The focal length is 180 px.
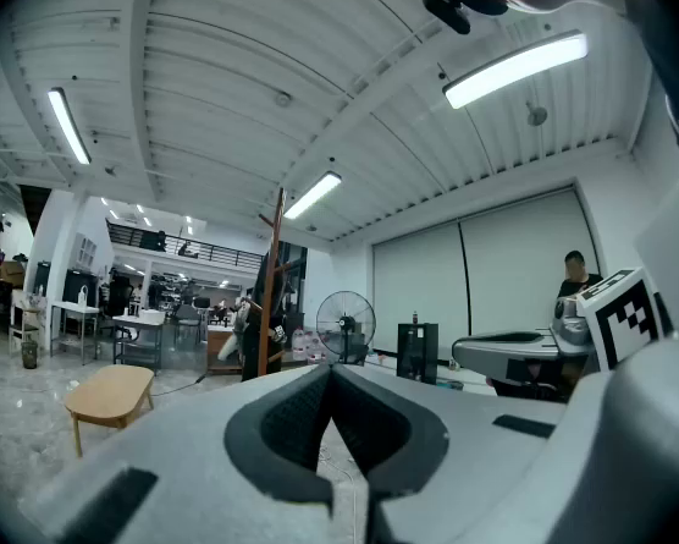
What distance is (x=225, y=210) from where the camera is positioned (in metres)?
3.034

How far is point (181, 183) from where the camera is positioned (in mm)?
2158

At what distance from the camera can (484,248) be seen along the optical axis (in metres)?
2.226

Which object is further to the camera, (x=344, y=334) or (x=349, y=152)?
(x=344, y=334)

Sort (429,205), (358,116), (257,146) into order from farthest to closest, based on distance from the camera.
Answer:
(429,205), (257,146), (358,116)

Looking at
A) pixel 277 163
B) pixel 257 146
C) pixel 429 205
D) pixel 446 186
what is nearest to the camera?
pixel 257 146

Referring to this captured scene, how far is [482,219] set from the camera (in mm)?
2267

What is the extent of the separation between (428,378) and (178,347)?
3909 mm

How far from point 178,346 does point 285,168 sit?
347.8 cm

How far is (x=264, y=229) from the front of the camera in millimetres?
3544

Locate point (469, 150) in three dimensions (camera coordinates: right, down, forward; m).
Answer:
(1.516, -1.396, 1.667)

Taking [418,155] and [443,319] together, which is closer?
[418,155]

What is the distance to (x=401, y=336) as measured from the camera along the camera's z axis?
2.174m

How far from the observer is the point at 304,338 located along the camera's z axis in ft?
11.410

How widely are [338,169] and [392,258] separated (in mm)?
1921

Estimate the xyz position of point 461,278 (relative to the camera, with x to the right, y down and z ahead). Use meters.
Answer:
(1.775, 0.084, 2.432)

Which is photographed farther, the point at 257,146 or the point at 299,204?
the point at 299,204

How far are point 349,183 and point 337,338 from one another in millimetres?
2117

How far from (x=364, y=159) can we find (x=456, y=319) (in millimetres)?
2478

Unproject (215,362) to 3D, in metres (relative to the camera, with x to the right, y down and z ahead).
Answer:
(-2.001, 1.477, 2.434)

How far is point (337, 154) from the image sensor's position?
1.925 m

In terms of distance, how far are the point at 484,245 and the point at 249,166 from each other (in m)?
3.362

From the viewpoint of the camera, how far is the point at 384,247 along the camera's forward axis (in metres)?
3.607
